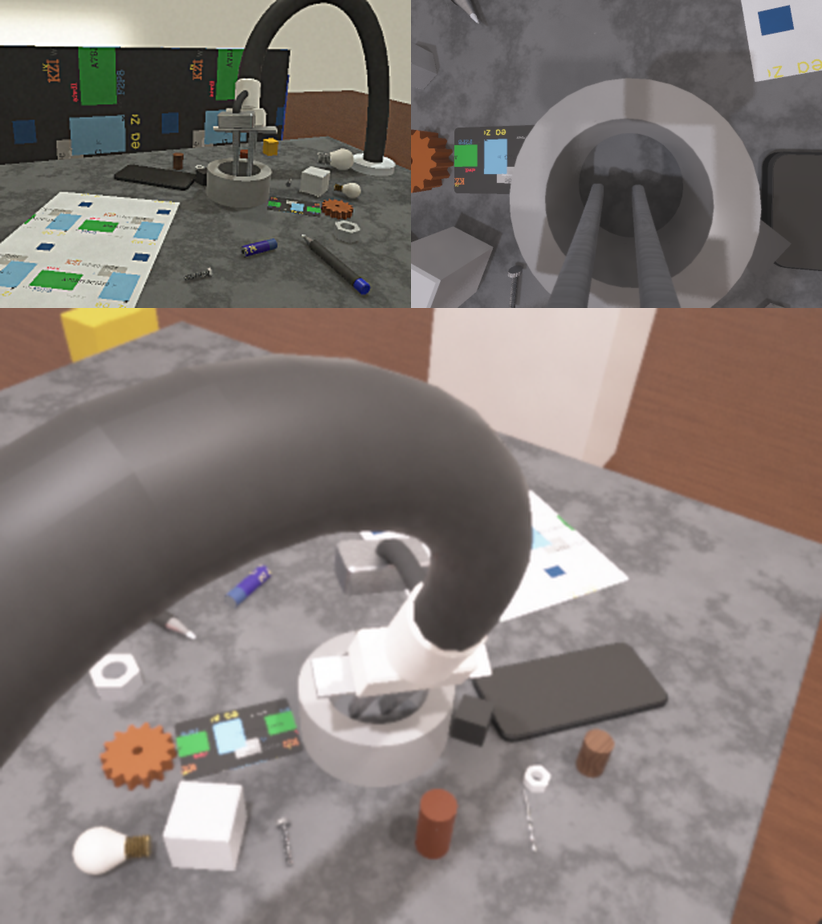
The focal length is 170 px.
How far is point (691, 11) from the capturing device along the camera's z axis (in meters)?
0.121

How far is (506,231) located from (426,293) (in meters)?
0.047

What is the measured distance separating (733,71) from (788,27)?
0.144 ft

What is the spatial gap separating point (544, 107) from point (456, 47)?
95 mm

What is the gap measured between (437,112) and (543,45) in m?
0.107

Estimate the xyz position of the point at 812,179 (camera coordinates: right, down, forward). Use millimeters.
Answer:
(119, 15, 104)

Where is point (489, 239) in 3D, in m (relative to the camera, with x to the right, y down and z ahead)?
(-0.102, 0.069, 0.137)

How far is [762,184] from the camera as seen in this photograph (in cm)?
11.3

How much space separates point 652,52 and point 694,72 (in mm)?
33

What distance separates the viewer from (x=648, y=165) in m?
0.123

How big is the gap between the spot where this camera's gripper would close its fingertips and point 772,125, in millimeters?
112

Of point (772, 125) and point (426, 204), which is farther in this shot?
point (426, 204)

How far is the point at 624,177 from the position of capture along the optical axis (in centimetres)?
12.5

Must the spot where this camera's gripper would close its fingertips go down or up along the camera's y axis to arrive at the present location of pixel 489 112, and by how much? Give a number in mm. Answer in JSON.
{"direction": "up", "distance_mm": 57}

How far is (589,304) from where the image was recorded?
0.256 ft

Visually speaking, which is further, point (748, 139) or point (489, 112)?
point (489, 112)

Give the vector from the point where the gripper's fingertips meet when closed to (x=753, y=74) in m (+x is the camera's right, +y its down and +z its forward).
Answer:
(0.092, -0.077, 0.011)

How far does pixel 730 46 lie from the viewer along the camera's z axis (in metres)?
0.118

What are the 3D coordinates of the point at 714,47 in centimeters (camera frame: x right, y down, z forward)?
(6.9, -7.5, 11.9)

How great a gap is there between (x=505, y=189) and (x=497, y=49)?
113mm

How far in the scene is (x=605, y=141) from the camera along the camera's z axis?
12.7 cm

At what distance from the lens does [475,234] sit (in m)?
0.138

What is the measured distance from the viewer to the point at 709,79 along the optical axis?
119mm

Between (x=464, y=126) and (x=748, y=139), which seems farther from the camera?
(x=464, y=126)

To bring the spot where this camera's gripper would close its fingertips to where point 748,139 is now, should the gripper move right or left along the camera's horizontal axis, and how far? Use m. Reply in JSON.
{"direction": "right", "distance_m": 0.089}
